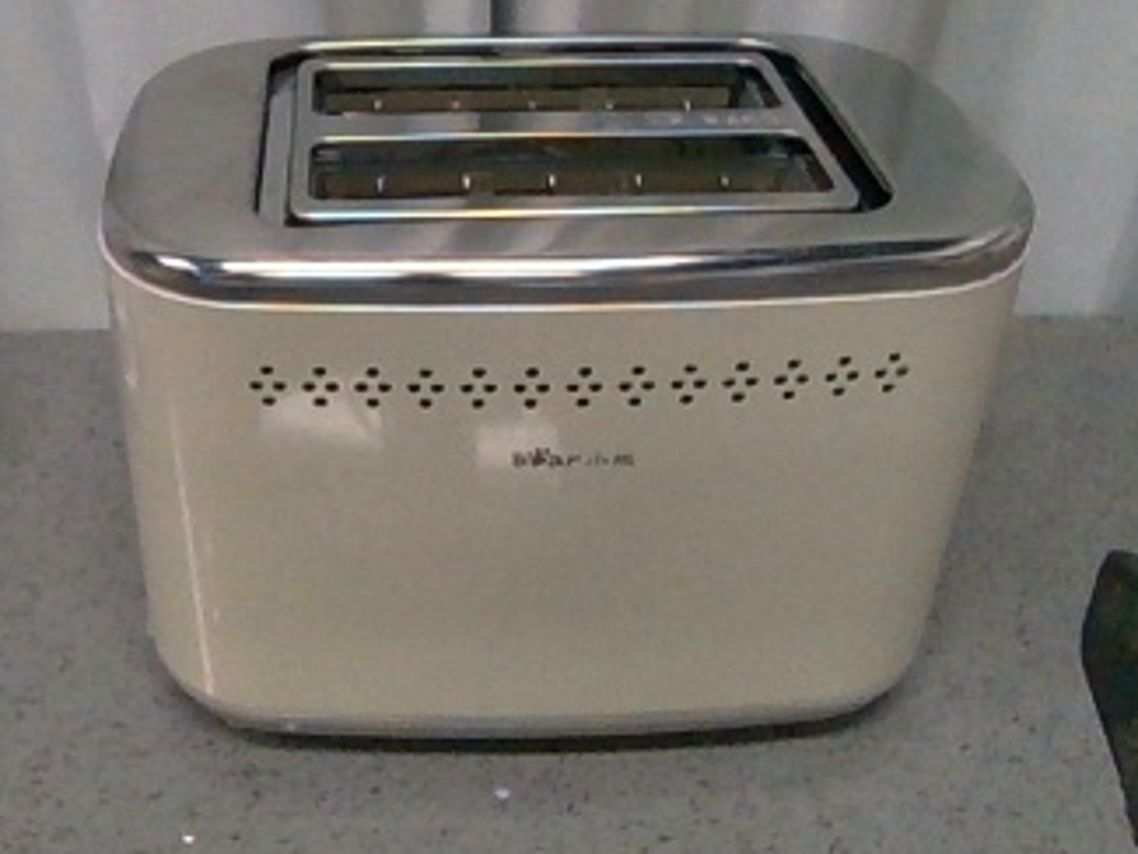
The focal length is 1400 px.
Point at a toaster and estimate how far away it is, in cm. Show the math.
Position in the image: (558, 365)
Edges: (124, 385), (989, 385)
Size in pixels = 989 − 124 = 865 px
Actual size ≈ 23.2 cm
Depth = focal length × actual size / size in pixels = 1400 × 23.2 / 865 = 37.5 cm
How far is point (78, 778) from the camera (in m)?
0.425
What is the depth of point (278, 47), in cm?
44.8
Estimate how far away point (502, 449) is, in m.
0.363
